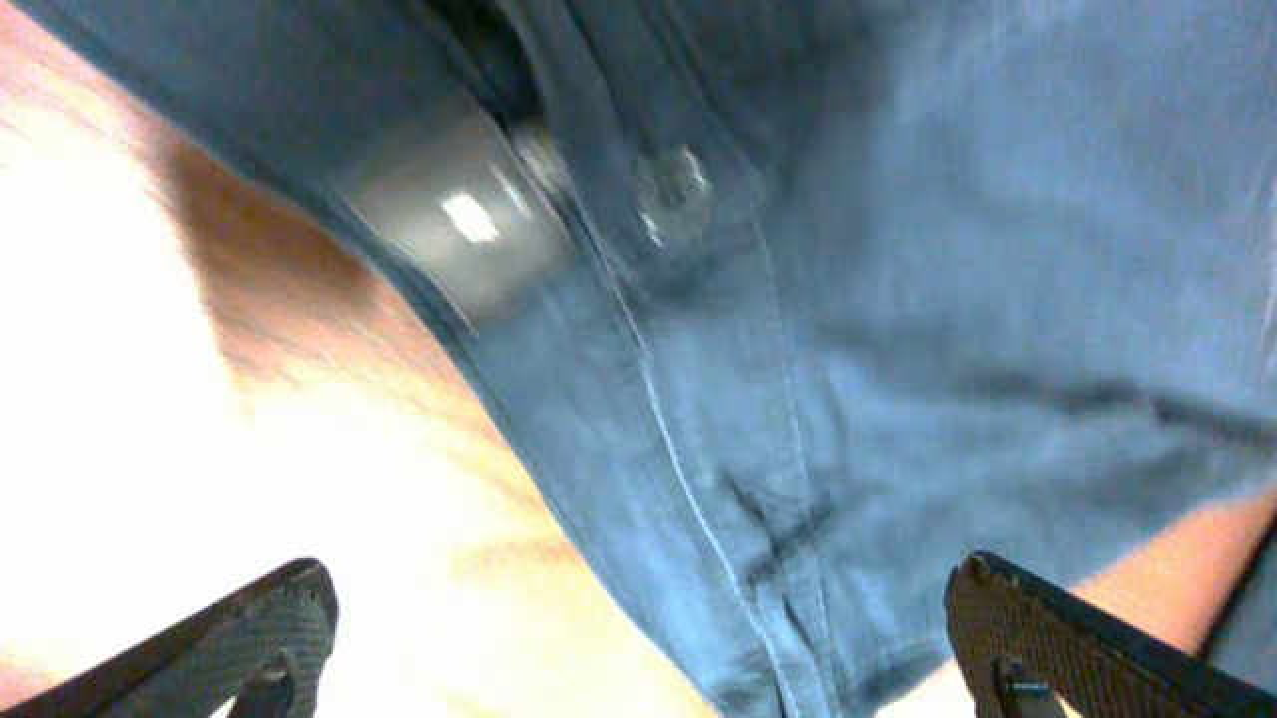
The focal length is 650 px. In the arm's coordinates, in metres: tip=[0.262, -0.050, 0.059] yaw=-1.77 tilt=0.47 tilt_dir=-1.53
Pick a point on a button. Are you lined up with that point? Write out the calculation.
Button: at (671, 182)
Where the gripper would land: (506, 408)
Gap right in the picture ~ 0.043 m
Gap up in the picture ~ 0.051 m
Picture right, in the arm's axes = (cos(yaw), sin(yaw)) = (cos(-1.77), sin(-1.77)) = (-0.198, -0.980)
Picture up, in the arm's axes = (-sin(yaw), cos(yaw)) = (0.980, -0.198)
Move = gap right * picture right + gap up * picture up = 0.043 * (-0.198, -0.980) + 0.051 * (0.980, -0.198) = (0.041, -0.052) m
New position = tip + move = (0.262, -0.050) + (0.041, -0.052) = (0.303, -0.102) m
Length of the move = sqrt(0.041**2 + (-0.052)**2) = 0.066 m
Lined up (within 0.02 m)? 0.066 >= 0.02, so no
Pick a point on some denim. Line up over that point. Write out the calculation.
Denim: at (932, 367)
Where the gripper would land: (506, 408)
Gap right in the picture ~ 0.140 m
Gap up in the picture ~ -0.010 m, after correcting for the viewing angle (in raw pixels, the point is above the landing spot)
Picture right, in the arm's axes = (cos(yaw), sin(yaw)) = (cos(-1.77), sin(-1.77)) = (-0.198, -0.980)
Picture up, in the arm's axes = (-sin(yaw), cos(yaw)) = (0.980, -0.198)
Move = gap right * picture right + gap up * picture up = 0.140 * (-0.198, -0.980) + (-0.010) * (0.980, -0.198) = (-0.038, -0.135) m
New position = tip + move = (0.262, -0.050) + (-0.038, -0.135) = (0.224, -0.185) m
Length of the move = sqrt((-0.038)**2 + (-0.135)**2) = 0.140 m
Already lined up (within 0.02 m)? 0.140 >= 0.02, so no
